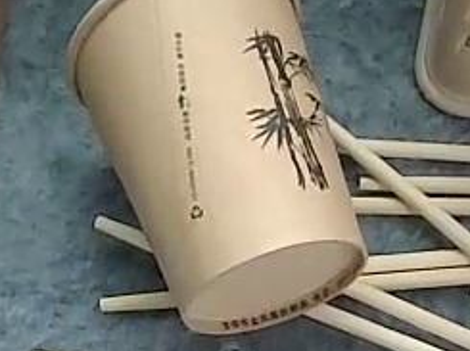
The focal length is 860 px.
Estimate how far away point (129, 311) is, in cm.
28.0
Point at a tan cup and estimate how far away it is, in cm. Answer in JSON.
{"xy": [192, 73], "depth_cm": 22.8}
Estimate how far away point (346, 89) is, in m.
0.301
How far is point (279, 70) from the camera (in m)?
0.231
